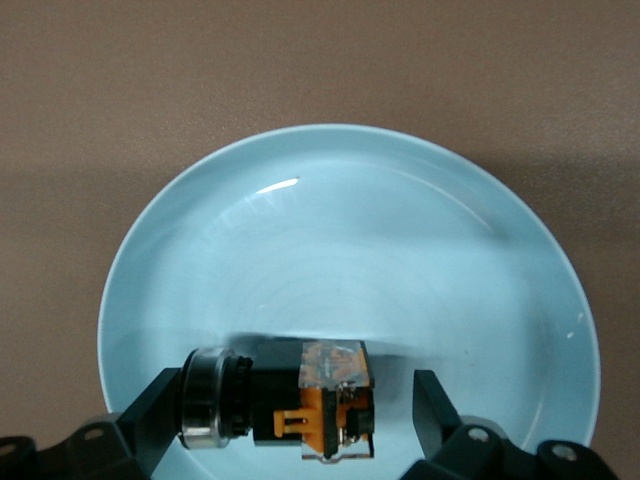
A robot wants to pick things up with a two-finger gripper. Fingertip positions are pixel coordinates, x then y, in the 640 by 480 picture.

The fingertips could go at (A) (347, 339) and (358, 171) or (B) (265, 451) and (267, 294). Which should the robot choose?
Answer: B

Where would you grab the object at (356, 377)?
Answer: [[287, 447], [294, 303]]

